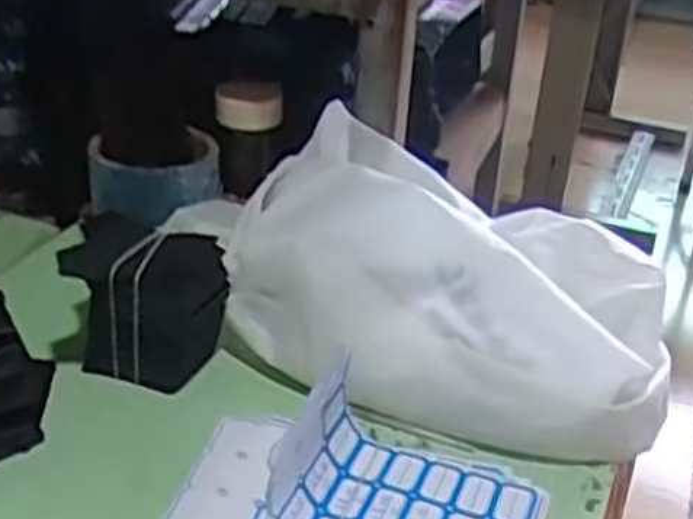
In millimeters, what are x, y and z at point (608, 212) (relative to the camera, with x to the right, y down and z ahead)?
(726, -128, 2749)

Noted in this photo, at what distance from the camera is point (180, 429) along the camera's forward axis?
0.687 meters

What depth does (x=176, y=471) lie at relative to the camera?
648 millimetres

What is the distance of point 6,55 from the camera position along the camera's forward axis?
892 millimetres

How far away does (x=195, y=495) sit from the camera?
60.5 cm

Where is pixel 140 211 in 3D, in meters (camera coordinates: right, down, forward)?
(-0.168, -0.039, 0.808)

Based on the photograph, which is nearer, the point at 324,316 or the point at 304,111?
the point at 324,316

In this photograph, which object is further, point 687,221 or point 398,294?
point 687,221

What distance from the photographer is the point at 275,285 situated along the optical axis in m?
0.712

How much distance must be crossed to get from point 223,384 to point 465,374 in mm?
184

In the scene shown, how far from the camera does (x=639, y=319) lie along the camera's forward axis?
732mm

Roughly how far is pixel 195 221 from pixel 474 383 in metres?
0.254

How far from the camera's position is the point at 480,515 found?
610 millimetres

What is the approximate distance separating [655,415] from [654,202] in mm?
2233

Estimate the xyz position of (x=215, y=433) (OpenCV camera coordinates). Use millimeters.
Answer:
(-88, 118, 661)

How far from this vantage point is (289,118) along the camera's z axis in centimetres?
89.0

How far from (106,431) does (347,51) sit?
36.4cm

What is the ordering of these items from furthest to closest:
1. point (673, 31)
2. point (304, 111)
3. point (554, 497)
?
1. point (673, 31)
2. point (304, 111)
3. point (554, 497)

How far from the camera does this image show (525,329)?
2.162 ft

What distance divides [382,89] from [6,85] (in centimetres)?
37.0

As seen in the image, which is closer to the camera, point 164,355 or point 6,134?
point 164,355

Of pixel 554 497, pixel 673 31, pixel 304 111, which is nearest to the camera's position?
pixel 554 497

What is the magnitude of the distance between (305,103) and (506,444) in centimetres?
36.3
